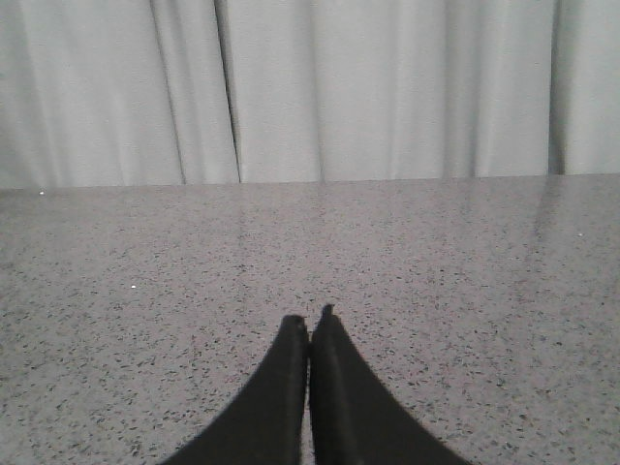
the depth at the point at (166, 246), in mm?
about 434 mm

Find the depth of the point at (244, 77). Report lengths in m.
about 0.556 m

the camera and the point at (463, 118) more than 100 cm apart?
nope

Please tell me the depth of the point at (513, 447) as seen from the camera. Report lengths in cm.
about 21.4 cm

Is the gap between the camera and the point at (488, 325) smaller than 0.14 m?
nope

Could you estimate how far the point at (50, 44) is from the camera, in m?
about 0.549 m

